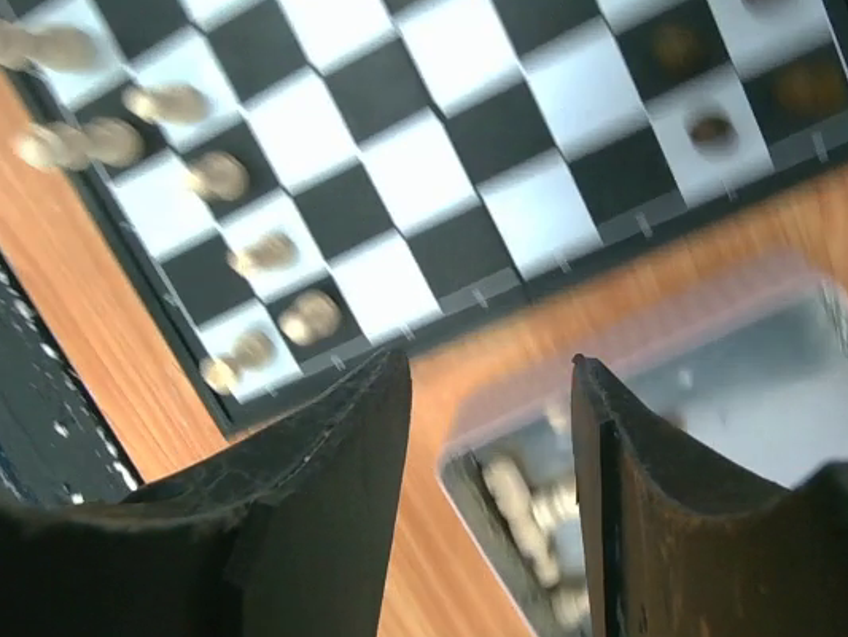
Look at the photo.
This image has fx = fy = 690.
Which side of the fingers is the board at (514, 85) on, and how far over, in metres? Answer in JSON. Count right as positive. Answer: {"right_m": 0.005}
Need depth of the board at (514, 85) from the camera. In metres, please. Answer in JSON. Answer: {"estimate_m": 0.259}
